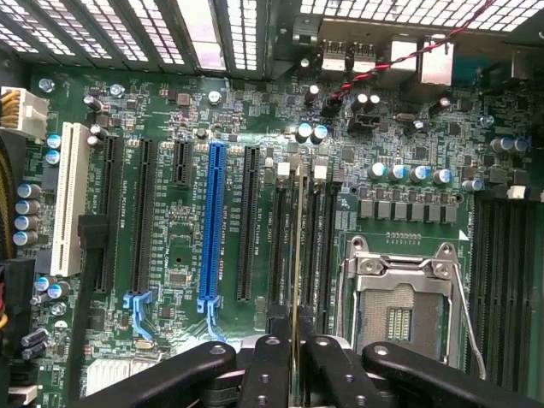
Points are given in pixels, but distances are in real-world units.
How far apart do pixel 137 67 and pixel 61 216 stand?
3.83 inches

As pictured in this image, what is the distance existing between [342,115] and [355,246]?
8.2cm

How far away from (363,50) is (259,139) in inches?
3.11

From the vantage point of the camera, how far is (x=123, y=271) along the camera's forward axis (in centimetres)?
20.0

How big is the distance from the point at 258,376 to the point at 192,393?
2.0 centimetres

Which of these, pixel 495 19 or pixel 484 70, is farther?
pixel 484 70

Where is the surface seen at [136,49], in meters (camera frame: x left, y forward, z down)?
(0.072, 0.178, -0.082)

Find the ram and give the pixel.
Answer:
[296,255]

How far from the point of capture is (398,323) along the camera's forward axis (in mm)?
204

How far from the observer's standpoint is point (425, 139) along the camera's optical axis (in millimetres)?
211

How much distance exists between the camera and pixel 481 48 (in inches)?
7.48

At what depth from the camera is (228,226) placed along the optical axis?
204mm

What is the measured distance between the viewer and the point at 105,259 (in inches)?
7.52

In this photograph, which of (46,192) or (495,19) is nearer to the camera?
(495,19)

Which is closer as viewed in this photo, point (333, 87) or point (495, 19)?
point (495, 19)

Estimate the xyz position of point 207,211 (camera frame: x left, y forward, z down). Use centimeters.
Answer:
(3.7, 19.4, 0.4)

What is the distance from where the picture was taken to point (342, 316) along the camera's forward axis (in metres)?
0.197

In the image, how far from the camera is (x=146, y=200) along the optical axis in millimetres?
200
